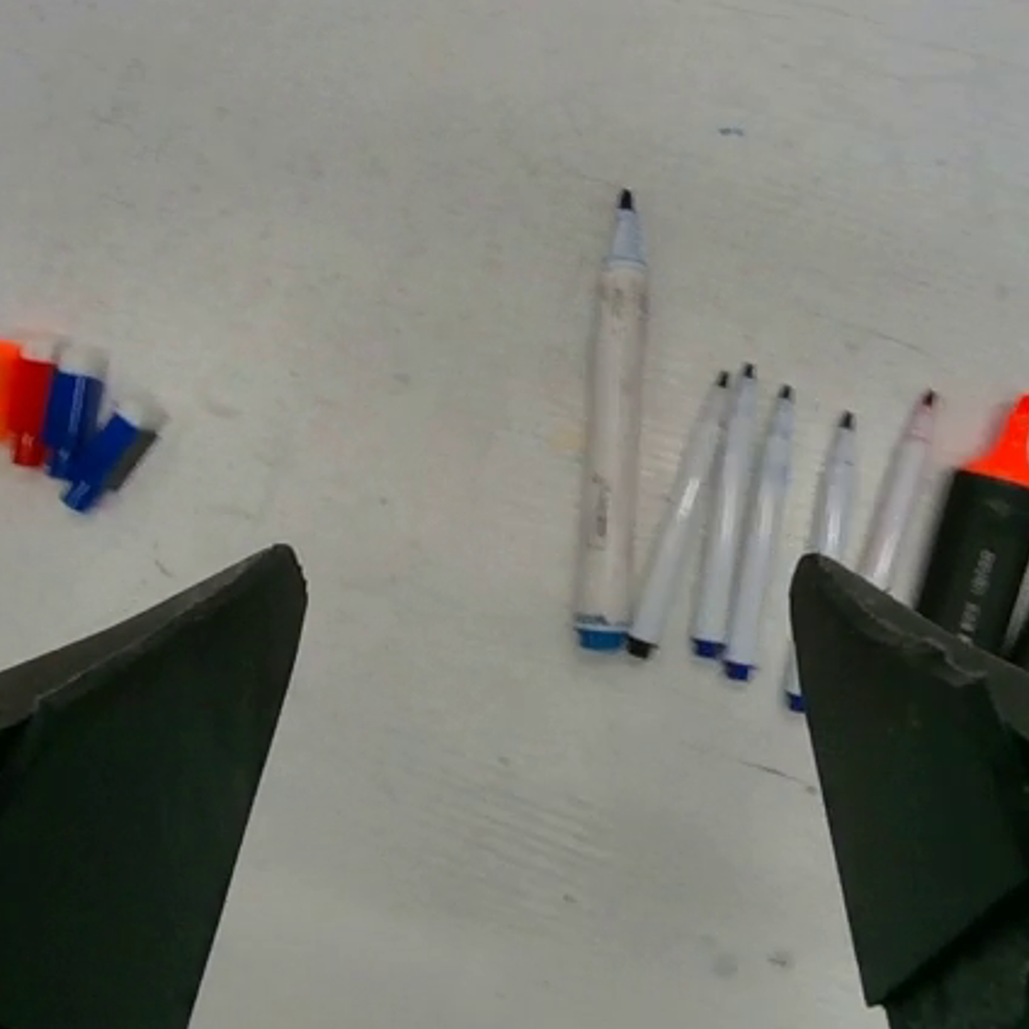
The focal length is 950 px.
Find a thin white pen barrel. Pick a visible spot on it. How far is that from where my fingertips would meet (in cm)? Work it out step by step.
Where the fingertips would meet: at (543, 576), depth ≈ 14.9 cm
Thin white pen barrel: at (714, 595), depth ≈ 28.0 cm
Forward = object depth − fingertip depth = 28.0 − 14.9 = 13.1 cm
Right of the fingertips ≈ 4.5 cm
Down from the fingertips ≈ 2.0 cm
Total distance = √(forward² + right² + down²) = √(13.1² + 4.5² + 2.0²) = 14.0 cm
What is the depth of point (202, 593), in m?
0.12
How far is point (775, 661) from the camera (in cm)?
27.8
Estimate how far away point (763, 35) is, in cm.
30.0
